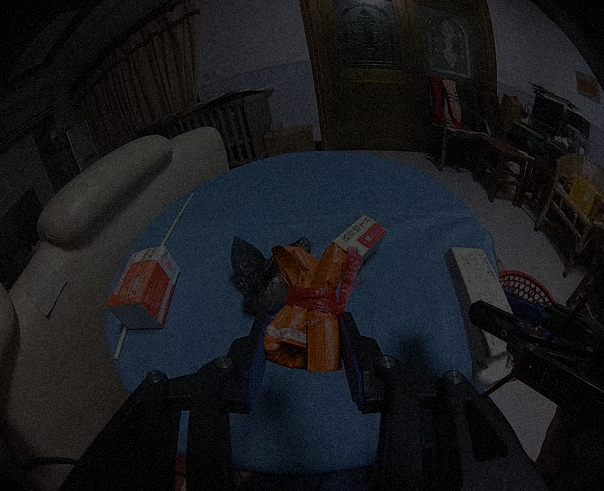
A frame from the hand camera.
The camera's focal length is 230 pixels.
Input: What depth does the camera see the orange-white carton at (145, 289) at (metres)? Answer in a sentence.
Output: In this image, the depth of the orange-white carton at (145, 289) is roughly 0.291 meters.
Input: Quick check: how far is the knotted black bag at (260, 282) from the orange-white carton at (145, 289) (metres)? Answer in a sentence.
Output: Taking depth into account, the knotted black bag at (260, 282) and the orange-white carton at (145, 289) are 0.182 meters apart.
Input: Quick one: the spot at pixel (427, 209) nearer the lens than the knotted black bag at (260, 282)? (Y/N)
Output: N
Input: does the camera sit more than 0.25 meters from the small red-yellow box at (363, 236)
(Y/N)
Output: Y
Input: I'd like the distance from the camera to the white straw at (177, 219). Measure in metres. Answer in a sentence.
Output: Judging by eye, the white straw at (177, 219) is 0.570 meters from the camera.
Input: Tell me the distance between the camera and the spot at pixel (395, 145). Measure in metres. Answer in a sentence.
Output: Measured from the camera, the spot at pixel (395, 145) is 2.382 meters away.
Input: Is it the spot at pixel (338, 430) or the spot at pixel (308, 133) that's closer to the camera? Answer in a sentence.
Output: Between the spot at pixel (338, 430) and the spot at pixel (308, 133), the one that comes first in depth is the spot at pixel (338, 430).
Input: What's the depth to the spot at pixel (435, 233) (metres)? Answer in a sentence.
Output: The distance from the camera to the spot at pixel (435, 233) is 0.378 meters.
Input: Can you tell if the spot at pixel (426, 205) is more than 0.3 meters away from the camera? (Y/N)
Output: Y
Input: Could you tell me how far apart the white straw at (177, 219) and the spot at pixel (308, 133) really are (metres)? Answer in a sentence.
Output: In the real scene, the white straw at (177, 219) and the spot at pixel (308, 133) are separated by 2.037 meters, point to point.
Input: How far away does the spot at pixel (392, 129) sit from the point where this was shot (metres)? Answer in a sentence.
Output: The depth of the spot at pixel (392, 129) is 2.249 meters.
